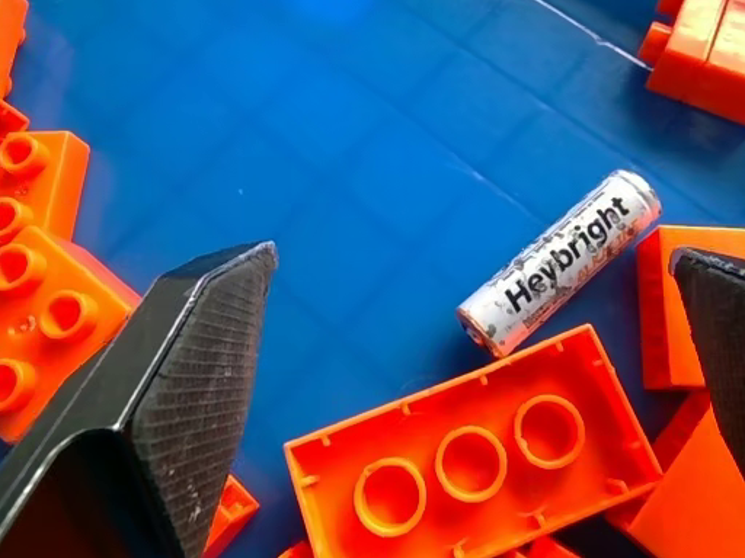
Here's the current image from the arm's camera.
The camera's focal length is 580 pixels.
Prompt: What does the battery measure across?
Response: 14 mm

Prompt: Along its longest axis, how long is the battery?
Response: 51 mm

